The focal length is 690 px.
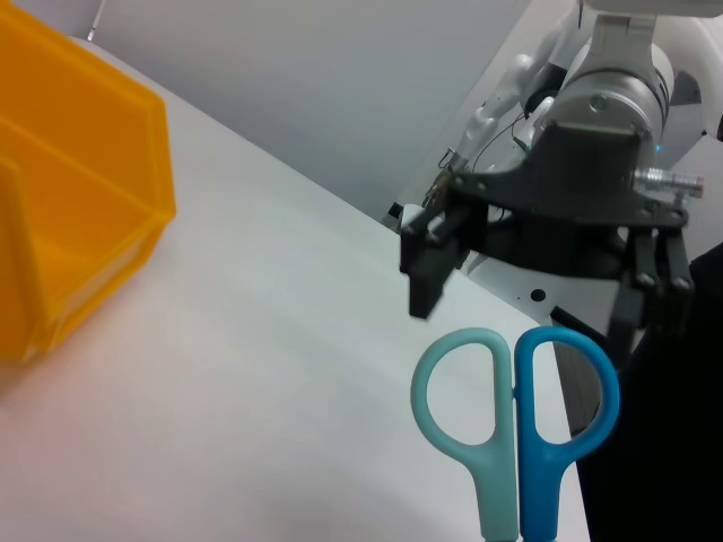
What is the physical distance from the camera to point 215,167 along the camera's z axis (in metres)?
0.645

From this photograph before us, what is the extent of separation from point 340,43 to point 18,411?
550mm

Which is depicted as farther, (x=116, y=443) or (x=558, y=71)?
(x=558, y=71)

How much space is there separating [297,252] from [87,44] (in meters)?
0.339

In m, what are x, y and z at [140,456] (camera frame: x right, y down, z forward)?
(-0.107, 0.092, 0.348)

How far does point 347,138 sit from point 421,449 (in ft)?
1.462

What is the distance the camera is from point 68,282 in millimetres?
327

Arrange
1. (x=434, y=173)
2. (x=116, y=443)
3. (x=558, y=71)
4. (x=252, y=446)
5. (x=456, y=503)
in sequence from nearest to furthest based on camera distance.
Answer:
(x=116, y=443) < (x=252, y=446) < (x=456, y=503) < (x=558, y=71) < (x=434, y=173)

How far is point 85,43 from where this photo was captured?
72.2 centimetres

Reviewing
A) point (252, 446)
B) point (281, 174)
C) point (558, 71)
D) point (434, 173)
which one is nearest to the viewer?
point (252, 446)

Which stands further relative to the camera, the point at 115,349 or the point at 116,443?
the point at 115,349

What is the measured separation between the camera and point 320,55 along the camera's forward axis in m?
0.763

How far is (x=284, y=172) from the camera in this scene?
0.724m

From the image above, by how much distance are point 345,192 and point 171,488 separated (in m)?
0.558

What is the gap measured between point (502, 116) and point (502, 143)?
29.8 cm

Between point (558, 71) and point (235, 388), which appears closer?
point (235, 388)

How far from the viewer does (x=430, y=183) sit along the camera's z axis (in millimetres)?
2569

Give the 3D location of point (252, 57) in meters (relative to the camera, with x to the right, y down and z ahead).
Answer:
(-0.112, -0.240, 0.764)

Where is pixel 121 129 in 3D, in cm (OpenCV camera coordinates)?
(-13.3, -8.3, 39.6)

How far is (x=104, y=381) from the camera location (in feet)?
1.225

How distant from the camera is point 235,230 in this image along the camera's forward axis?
0.572 meters

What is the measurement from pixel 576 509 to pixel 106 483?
35.1 cm

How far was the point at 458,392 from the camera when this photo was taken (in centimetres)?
56.1
